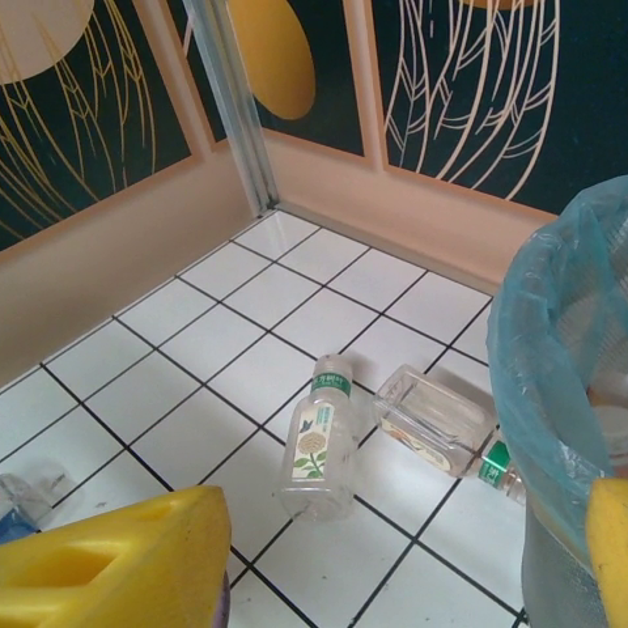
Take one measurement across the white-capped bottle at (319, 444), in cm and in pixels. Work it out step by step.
True span ≈ 16.0 cm
Edge pixels: (314, 520), (326, 355)
Apparent span = √((326 - 314)² + (520 - 355)²) = 165 px
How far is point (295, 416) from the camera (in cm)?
47.8
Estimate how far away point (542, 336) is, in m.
0.21
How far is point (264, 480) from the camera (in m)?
0.49
